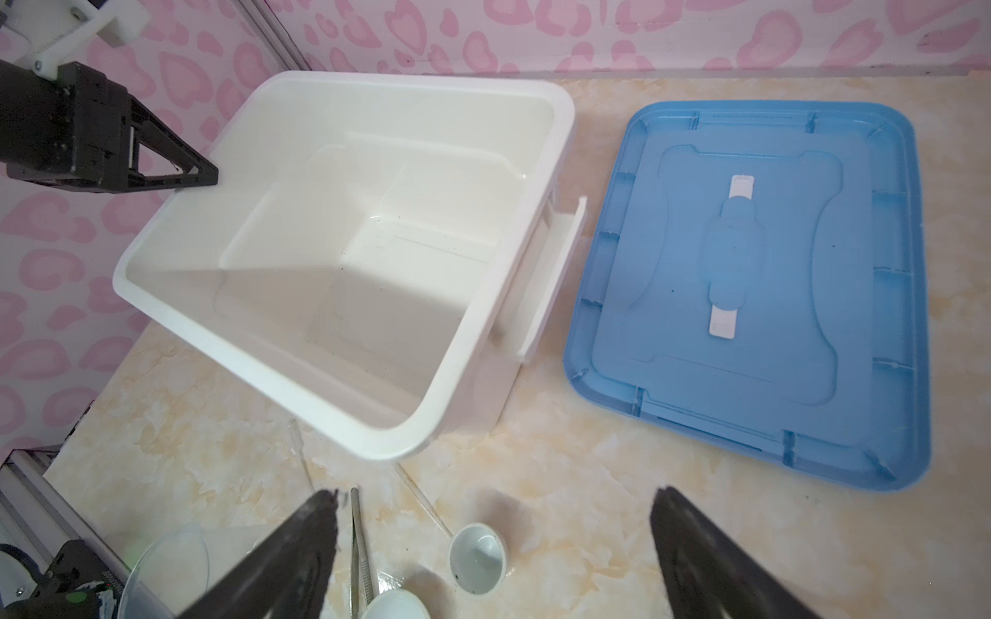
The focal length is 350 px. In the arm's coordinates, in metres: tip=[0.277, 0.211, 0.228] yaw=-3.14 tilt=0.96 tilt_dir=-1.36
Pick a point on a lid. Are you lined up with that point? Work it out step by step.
Lid: pixel (748, 334)
Where the gripper would land if lowered straight down: (565, 498)
Gap right in the image ≈ 0.163 m
Gap up in the image ≈ 0.114 m
Image right, in the arm's axes = (cos(yaw), sin(yaw)) = (cos(-3.14), sin(-3.14)) = (-1.000, -0.002)
Image up, in the arm's axes = (-sin(yaw), cos(yaw)) = (0.002, -1.000)
Move = gap right * image right + gap up * image up = 0.163 * (-1.000, -0.002) + 0.114 * (0.002, -1.000) = (-0.163, -0.114) m
Goal = tip + move = (0.277, 0.211) + (-0.163, -0.114) = (0.114, 0.097) m
Distance to move = sqrt((-0.163)^2 + (-0.114)^2) = 0.199 m
Lined up (within 0.02 m)? 0.199 >= 0.02, so no
